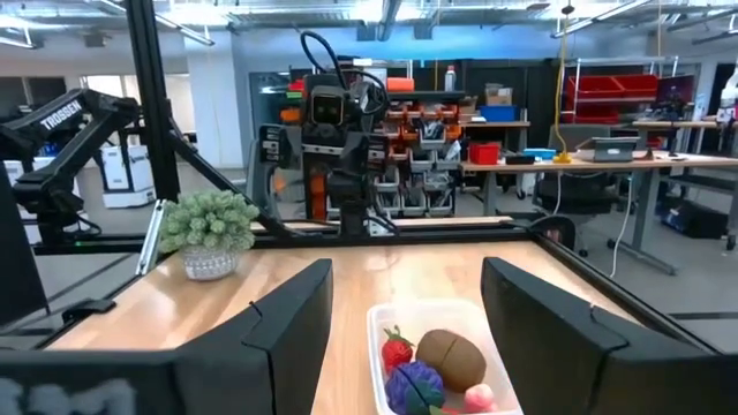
From the viewpoint of this photo, the spot at pixel (468, 397) is 0.3 m away.
How much farther the spot at pixel (642, 113) is than the spot at pixel (679, 326) from the camera: 3.5 m.
The distance from the camera to the spot at pixel (644, 29) minus the distance to the spot at pixel (254, 228) comes out to 3.9 m.
The camera depth at the spot at pixel (59, 302) is 2.0 m.
Straight-line distance, the spot at pixel (679, 283) to the spot at pixel (254, 228): 2.7 m.
The depth of the spot at pixel (679, 283) is 2.3 m.
The 3D distance between the spot at pixel (644, 29) and the spot at pixel (468, 397) comes to 6.0 m.
